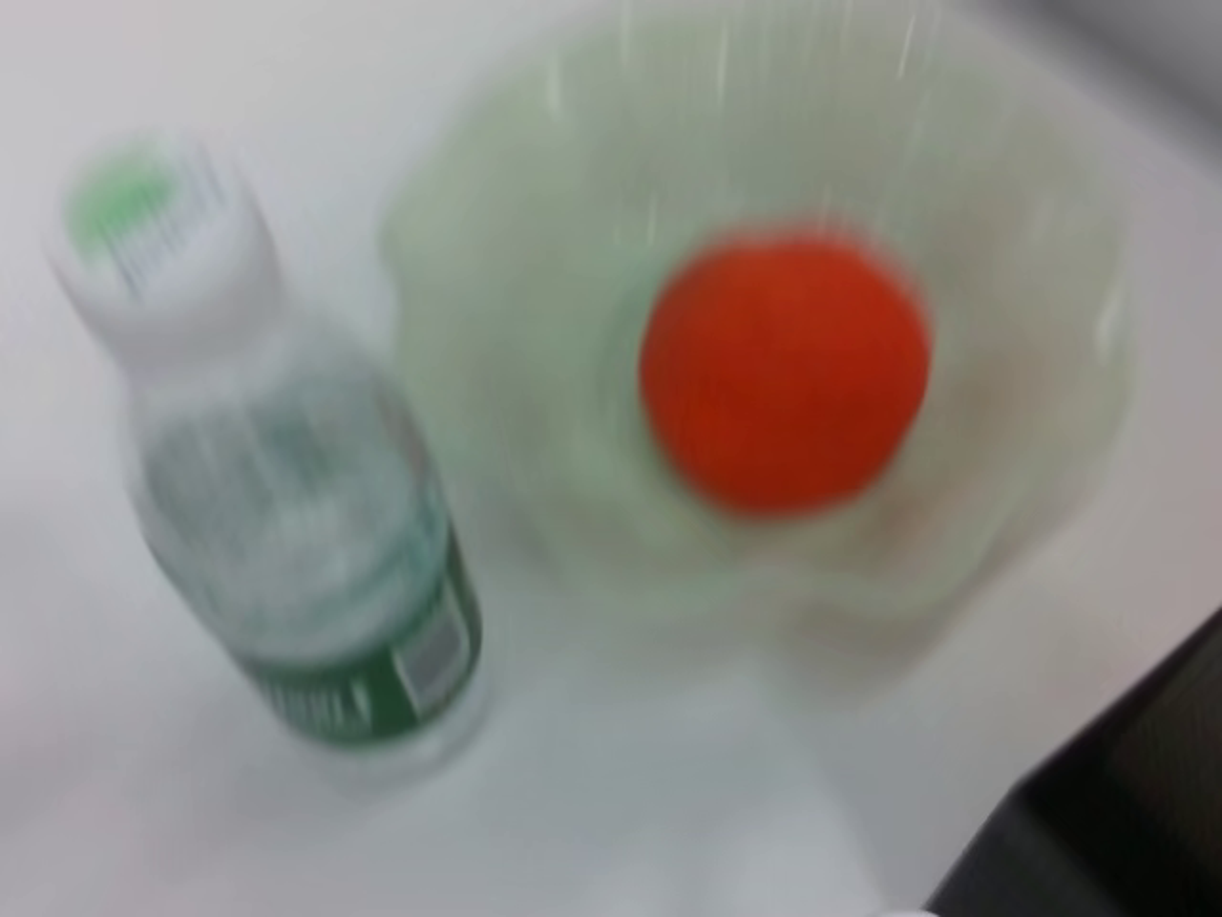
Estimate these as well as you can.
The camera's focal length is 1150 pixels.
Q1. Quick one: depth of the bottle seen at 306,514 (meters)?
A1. 0.22 m

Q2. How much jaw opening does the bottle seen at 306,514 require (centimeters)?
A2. 5 cm

